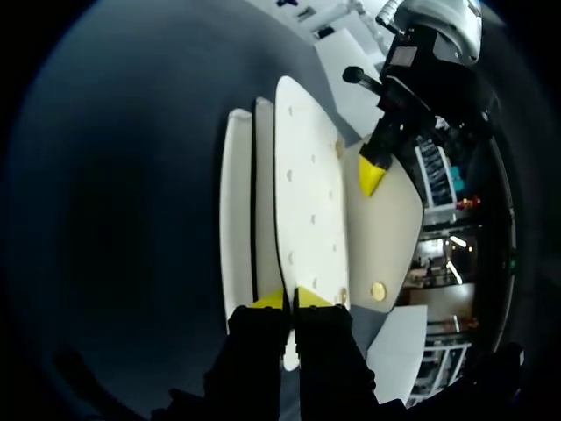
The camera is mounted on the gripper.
The range from the camera to the spot at (223, 324) is 12.3 centimeters.
As for the spot at (423, 179) and the spot at (328, 78), the farther away is the spot at (423, 179).
From the spot at (223, 324) to the spot at (279, 62) it is 37.8 centimeters.
